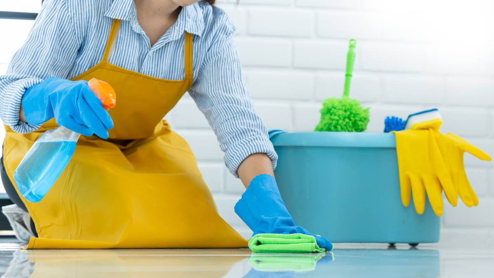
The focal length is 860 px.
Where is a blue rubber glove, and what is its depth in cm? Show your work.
Location: (269, 211)
Opposite edges: (244, 192), (330, 250)
Size in the image = sqrt((330 - 244)^2 + (250 - 192)^2) = 104 px
Actual size ≈ 22.0 cm
Depth = focal length * actual size / size in the image = 860 * 22.0 / 104 = 181.9 cm
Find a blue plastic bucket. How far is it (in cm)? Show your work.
Location: (348, 188)
Opposite edges: (271, 139), (439, 239)
Size in the image = sqrt((439 - 271)^2 + (239 - 139)^2) = 196 px
Actual size ≈ 49.3 cm
Depth = focal length * actual size / size in the image = 860 * 49.3 / 196 = 216.3 cm
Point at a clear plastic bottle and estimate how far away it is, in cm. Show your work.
Location: (53, 152)
Opposite edges: (20, 193), (108, 84)
Size in the image = sqrt((108 - 20)^2 + (193 - 84)^2) = 140 px
Actual size ≈ 29.4 cm
Depth = focal length * actual size / size in the image = 860 * 29.4 / 140 = 180.6 cm
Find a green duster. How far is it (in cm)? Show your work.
Location: (343, 106)
Opposite edges: (340, 130), (355, 40)
Size in the image = sqrt((355 - 340)^2 + (130 - 40)^2) = 91 px
Actual size ≈ 23.7 cm
Depth = focal length * actual size / size in the image = 860 * 23.7 / 91 = 224.0 cm
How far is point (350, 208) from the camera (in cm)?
217.0
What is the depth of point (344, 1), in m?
2.579
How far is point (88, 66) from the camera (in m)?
1.885
